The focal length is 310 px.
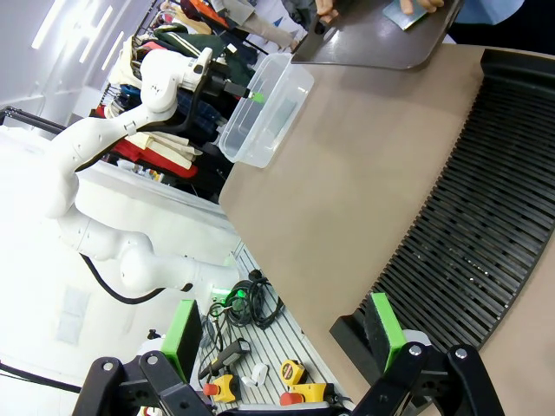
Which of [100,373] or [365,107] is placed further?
[365,107]

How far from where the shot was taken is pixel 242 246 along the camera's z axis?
1137 mm

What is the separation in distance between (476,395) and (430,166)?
414mm

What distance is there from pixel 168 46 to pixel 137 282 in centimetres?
142.2

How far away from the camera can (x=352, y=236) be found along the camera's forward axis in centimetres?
52.1

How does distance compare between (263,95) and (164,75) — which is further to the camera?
(263,95)

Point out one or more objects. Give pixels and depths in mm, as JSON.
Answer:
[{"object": "rack", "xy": [486, 217], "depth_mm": 317}]

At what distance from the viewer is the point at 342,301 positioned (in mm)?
490

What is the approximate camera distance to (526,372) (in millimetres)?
220

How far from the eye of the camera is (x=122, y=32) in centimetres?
487.3

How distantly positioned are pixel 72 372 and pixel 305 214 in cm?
279.0

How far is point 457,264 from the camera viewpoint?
33.0cm

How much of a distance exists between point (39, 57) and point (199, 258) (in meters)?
2.85

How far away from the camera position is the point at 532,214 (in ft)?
0.87

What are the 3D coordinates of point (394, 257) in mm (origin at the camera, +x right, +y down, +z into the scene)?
(161, 61, 414)

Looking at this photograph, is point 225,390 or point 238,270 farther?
point 238,270

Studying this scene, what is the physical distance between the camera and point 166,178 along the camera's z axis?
8.204 ft

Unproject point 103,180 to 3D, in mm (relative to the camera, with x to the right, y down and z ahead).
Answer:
(-1128, -214, 1805)
